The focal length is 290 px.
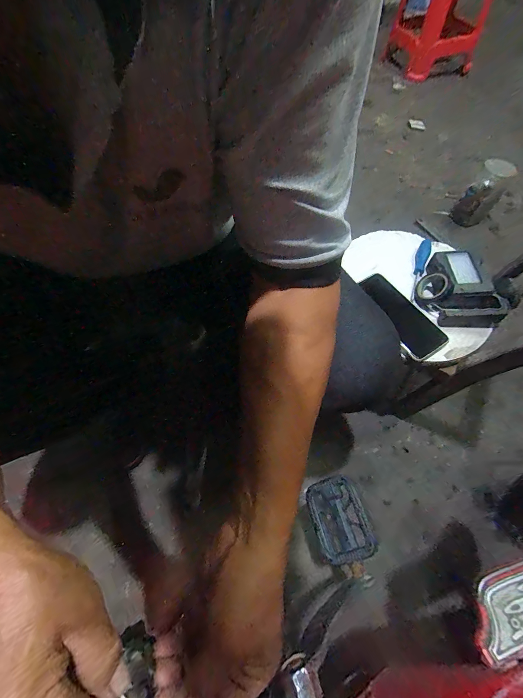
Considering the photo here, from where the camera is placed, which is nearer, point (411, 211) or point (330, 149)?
point (330, 149)

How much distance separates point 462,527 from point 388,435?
7.58 inches

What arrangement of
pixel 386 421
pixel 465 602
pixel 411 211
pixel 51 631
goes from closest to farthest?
pixel 51 631, pixel 465 602, pixel 386 421, pixel 411 211

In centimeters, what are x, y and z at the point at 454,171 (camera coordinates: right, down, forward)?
(66.2, -60.8, 100.1)

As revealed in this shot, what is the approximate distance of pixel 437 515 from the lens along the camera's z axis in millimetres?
545

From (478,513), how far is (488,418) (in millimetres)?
206

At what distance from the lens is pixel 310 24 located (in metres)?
0.121

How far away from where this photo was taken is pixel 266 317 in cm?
25.2

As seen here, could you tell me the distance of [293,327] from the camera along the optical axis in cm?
23.1

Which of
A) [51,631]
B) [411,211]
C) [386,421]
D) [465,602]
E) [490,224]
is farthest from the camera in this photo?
[411,211]

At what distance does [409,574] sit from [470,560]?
0.344 ft

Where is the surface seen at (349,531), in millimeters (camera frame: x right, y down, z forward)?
(108, 225, 360)

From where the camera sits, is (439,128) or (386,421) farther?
(439,128)

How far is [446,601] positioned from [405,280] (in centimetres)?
54.0

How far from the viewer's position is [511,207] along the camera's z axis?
0.957 metres

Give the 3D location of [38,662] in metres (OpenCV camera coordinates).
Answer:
(-0.118, 0.167, 0.155)

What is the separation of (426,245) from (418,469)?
0.439m

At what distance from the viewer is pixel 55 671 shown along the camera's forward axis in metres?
0.158

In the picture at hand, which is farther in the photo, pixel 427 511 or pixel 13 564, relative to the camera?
pixel 427 511

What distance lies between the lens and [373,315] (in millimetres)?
592

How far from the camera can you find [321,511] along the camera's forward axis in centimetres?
38.4

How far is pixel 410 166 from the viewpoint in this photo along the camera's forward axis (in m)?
1.155

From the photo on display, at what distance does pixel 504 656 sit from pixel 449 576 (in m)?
0.333
